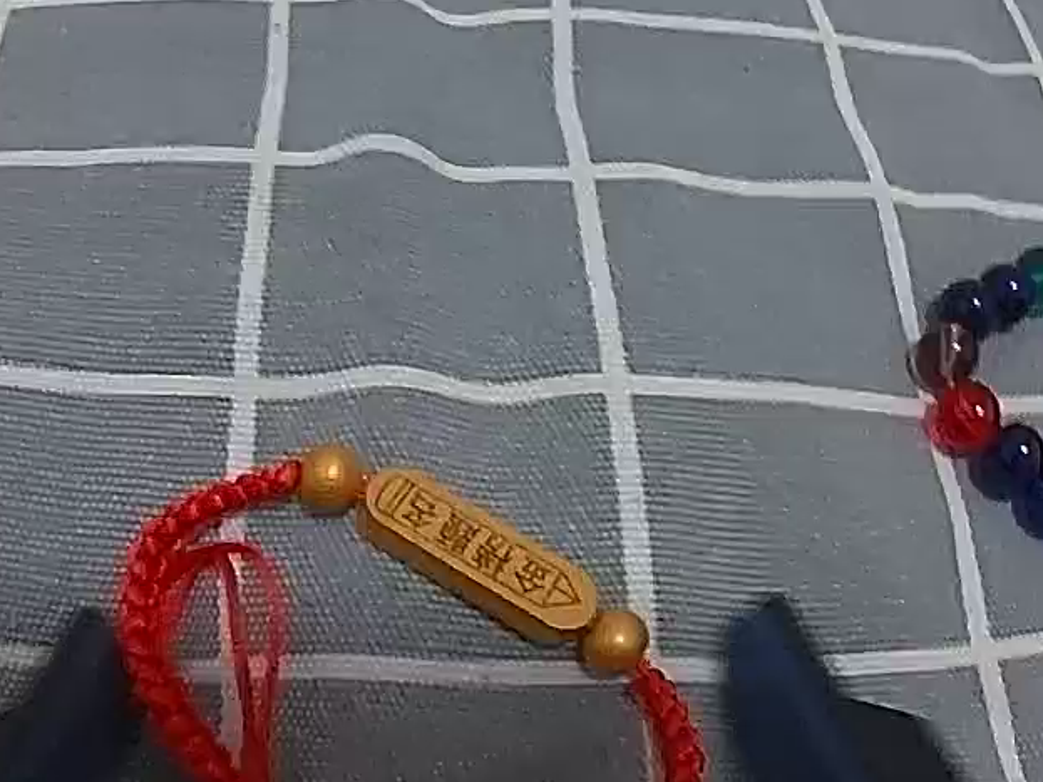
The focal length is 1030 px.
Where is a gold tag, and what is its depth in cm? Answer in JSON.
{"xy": [412, 516], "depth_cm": 11.8}
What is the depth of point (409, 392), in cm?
13.2
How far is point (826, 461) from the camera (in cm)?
13.0
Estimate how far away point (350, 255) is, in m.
0.142
